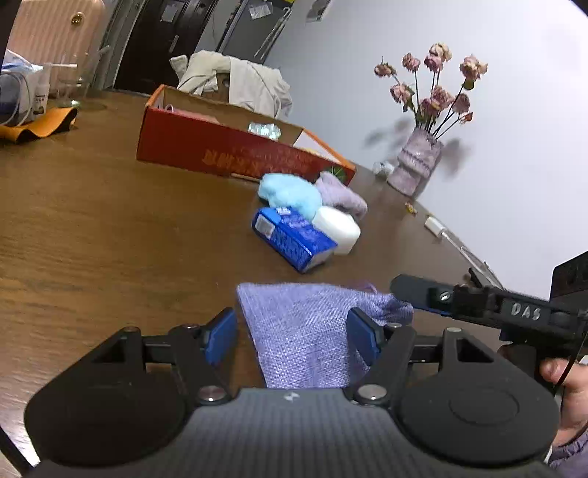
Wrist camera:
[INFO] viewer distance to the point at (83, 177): 8.6 inches
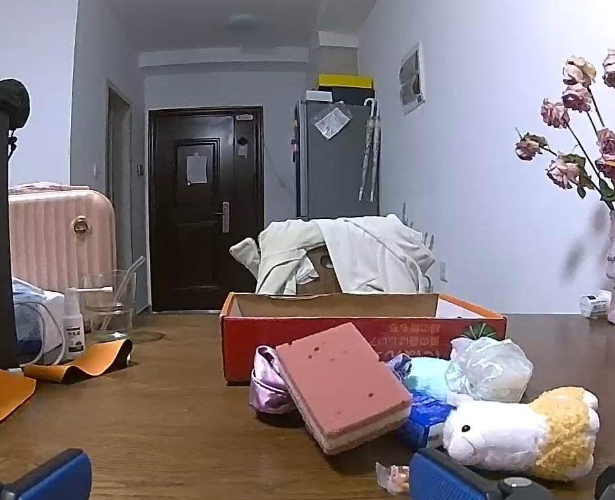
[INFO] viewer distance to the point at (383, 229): 60.0 inches
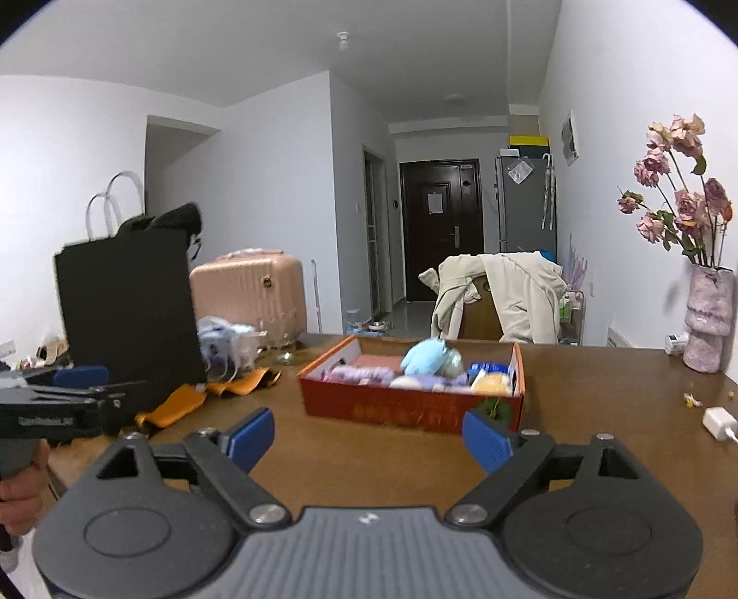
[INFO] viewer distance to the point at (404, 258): 199.1 inches
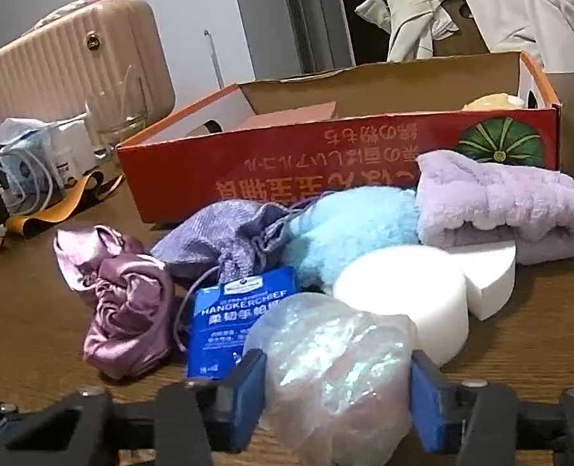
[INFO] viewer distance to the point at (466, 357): 7.7 inches
